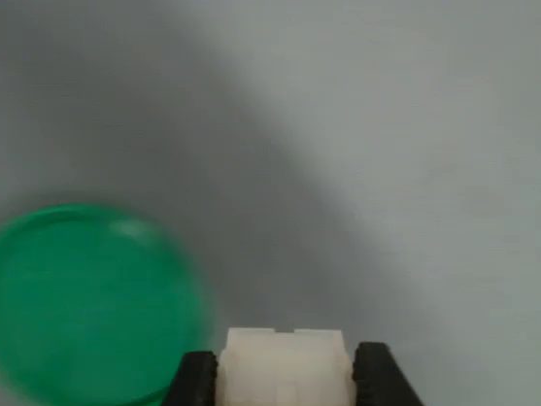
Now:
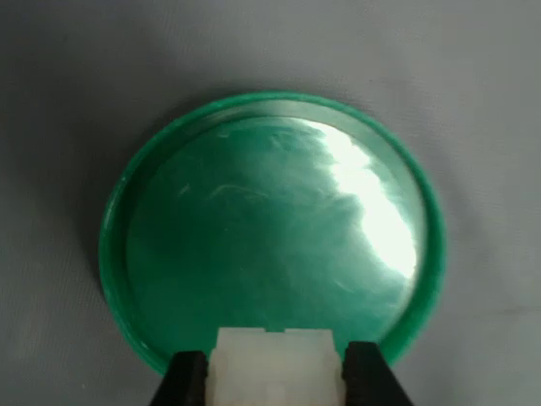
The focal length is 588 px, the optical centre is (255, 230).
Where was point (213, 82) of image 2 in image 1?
[22, 200]
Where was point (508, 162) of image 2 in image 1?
[236, 221]
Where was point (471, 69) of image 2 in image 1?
[188, 166]
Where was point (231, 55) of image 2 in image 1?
[29, 183]
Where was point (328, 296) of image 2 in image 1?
[141, 330]
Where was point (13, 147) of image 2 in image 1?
out of view
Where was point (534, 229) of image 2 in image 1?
[271, 263]
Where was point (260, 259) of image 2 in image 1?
[85, 312]
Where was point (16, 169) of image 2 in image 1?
out of view
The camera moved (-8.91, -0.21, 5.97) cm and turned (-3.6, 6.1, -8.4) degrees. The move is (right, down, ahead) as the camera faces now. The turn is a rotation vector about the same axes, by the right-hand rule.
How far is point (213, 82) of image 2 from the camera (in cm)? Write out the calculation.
Same point in image 1: (22, 200)
Lens distortion: small
Without the rotation = (22, 200) rotated by (3.6, -6.1, 8.4) degrees = (-46, 120)
Parallax in x = -46 - 213 = -259 px
Pixels from centre = -46 - 255 = -301 px
Depth = (focal length * move right - pixels from centre * move ahead) / parallax = (588 * (-8.91) - (-301) * 5.97) / (-259) = (-5239.08 - (-1796.97)) / (-259) = -3442.11 / (-259) = 13.3 cm
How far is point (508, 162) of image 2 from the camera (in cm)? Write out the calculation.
Same point in image 1: (236, 221)
Lens distortion: small
Without the rotation = (236, 221) rotated by (3.6, -6.1, 8.4) degrees = (177, 176)
Parallax in x = 177 - 508 = -331 px
Pixels from centre = 177 - 255 = -78 px
Depth = (focal length * move right - pixels from centre * move ahead) / parallax = (588 * (-8.91) - (-78) * 5.97) / (-331) = (-5239.08 - (-465.66)) / (-331) = -4773.42 / (-331) = 14.4 cm
